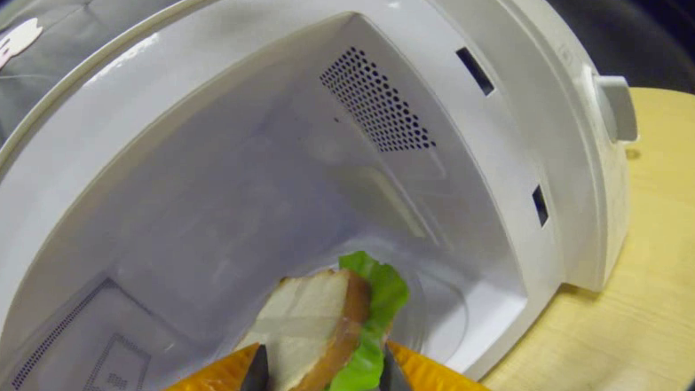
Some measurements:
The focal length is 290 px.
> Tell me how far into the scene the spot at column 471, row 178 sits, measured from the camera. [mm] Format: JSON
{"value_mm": 109}
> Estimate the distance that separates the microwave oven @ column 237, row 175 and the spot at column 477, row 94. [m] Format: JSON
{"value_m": 0.261}
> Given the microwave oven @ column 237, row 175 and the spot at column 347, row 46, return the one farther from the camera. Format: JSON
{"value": "microwave oven @ column 237, row 175"}
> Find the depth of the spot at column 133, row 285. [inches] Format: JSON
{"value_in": 9.0}
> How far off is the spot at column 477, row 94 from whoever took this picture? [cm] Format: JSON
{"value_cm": 9.7}
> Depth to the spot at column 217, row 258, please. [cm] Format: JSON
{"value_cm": 29.1}
